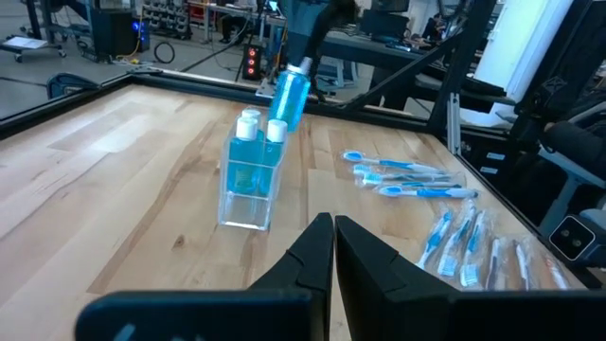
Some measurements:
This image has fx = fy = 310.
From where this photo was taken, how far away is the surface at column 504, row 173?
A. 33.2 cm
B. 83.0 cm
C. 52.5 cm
B
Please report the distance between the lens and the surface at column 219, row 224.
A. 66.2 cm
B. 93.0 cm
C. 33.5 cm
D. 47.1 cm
C
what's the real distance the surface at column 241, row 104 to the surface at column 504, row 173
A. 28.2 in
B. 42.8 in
A
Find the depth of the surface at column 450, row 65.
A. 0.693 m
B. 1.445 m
A
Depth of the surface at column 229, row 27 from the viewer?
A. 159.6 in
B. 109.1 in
A
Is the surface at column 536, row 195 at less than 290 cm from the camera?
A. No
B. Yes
B
